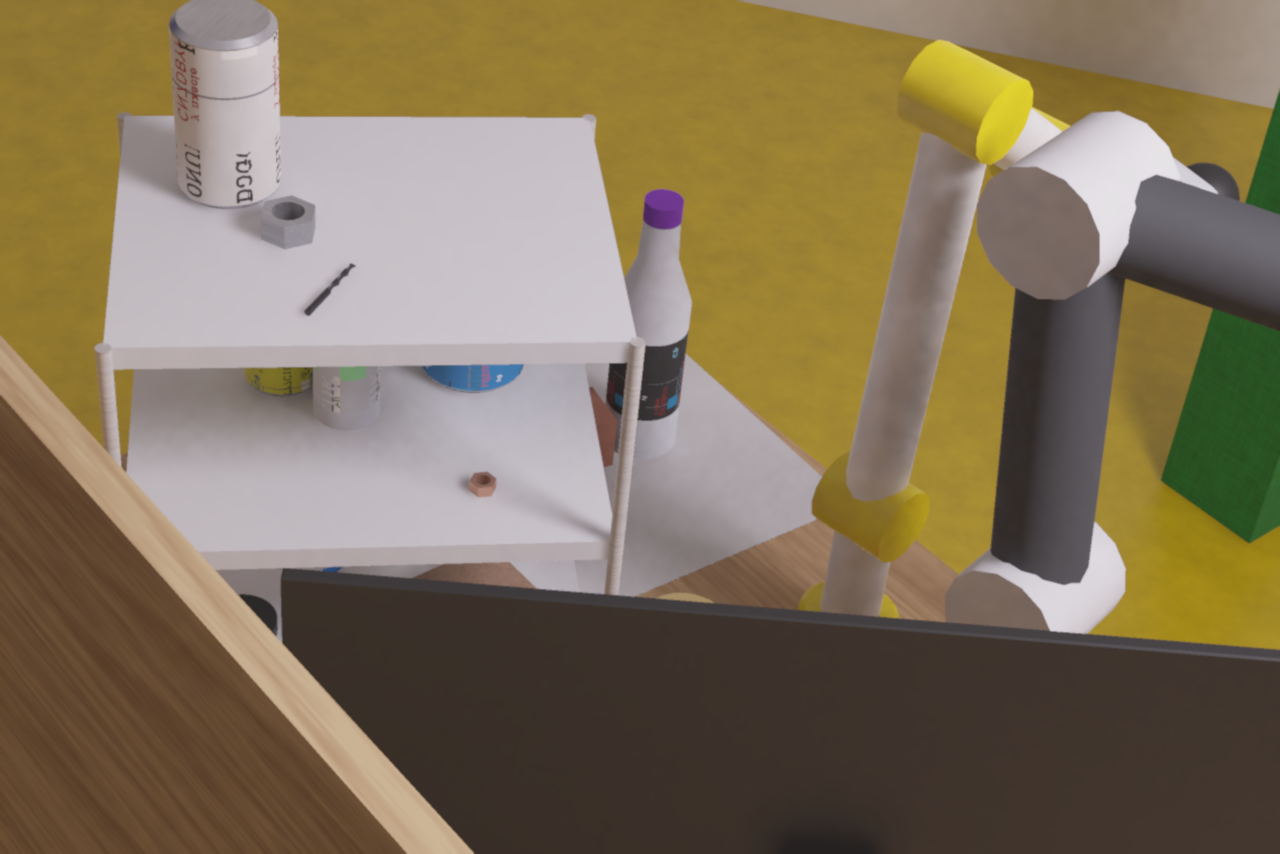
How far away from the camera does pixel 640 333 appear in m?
1.715

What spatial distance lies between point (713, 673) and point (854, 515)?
1.689 feet

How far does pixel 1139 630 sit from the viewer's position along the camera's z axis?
276.9cm

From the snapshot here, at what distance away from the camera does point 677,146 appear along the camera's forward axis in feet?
11.728

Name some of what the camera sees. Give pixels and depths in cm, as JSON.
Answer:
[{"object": "can", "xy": [226, 102], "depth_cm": 136.3}, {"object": "nut", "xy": [288, 222], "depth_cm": 138.0}]

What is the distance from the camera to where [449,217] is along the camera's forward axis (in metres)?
1.430

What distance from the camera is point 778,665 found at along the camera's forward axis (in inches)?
40.65

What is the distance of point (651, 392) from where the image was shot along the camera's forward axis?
1.750 m

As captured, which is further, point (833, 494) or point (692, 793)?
point (833, 494)

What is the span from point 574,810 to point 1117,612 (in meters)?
1.808

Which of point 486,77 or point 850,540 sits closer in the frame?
point 850,540

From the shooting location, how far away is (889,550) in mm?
1545

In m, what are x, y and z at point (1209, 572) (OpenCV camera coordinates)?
(0.740, 0.189, 2.867)

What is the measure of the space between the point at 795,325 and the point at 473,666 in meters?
2.214

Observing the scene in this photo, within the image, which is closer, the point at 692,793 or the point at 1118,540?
the point at 692,793

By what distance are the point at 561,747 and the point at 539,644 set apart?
0.229ft

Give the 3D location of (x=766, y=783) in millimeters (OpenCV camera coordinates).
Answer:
(62, 175, 1083)

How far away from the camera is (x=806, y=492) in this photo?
1778 millimetres
